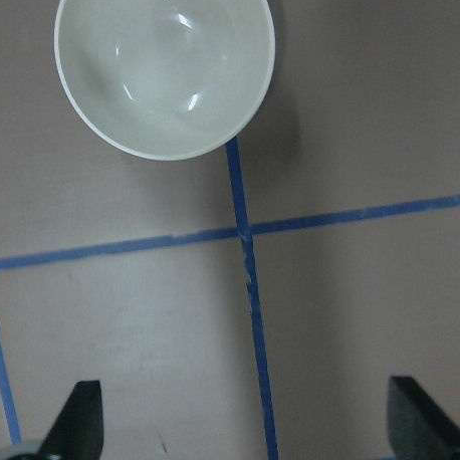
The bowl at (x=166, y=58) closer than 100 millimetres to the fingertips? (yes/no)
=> no
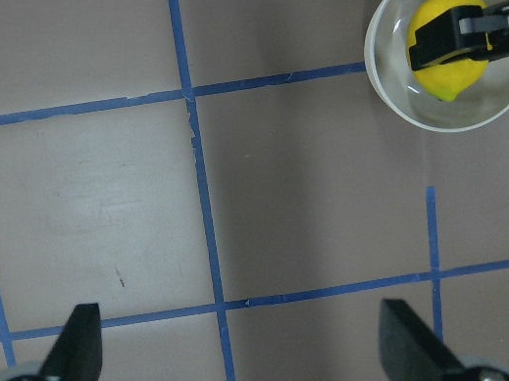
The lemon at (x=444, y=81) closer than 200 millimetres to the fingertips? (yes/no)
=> no
